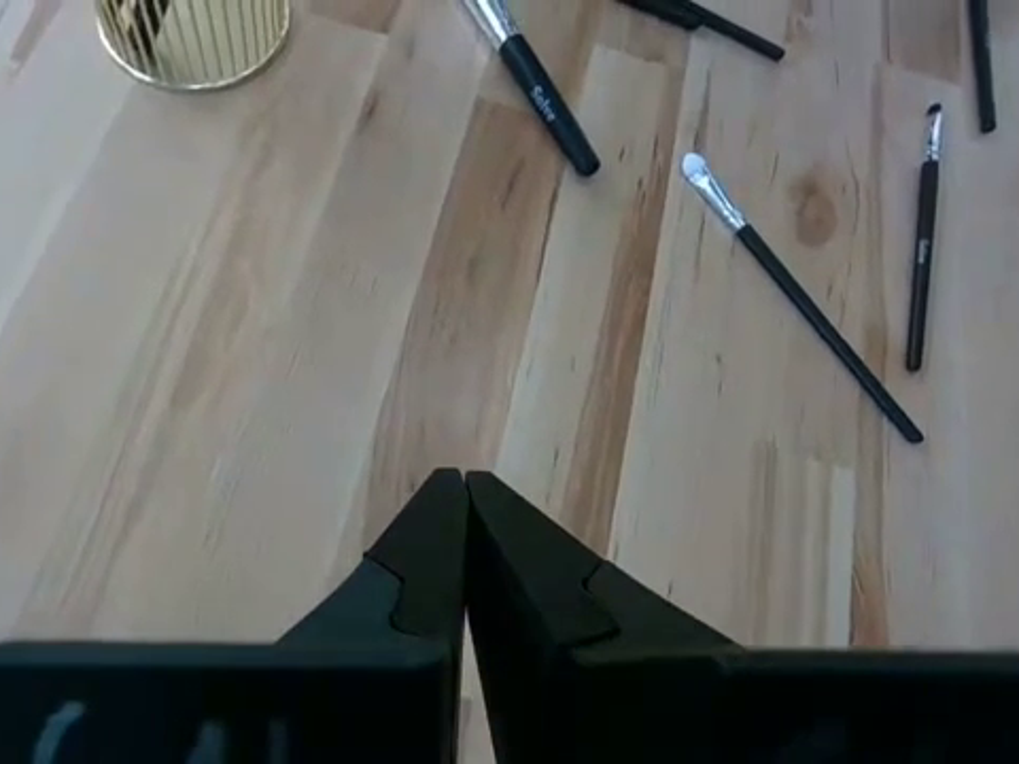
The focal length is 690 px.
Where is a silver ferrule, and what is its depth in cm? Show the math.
Position in the image: (699, 179)
Opposite edges: (684, 157), (744, 226)
Span in the image = sqrt((744 - 684)^2 + (226 - 157)^2) = 91 px
True span ≈ 3.9 cm
Depth = focal length * true span / span in the image = 690 * 3.9 / 91 = 29.6 cm
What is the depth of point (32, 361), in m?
0.235
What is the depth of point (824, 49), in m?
0.323
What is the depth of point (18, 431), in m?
0.227
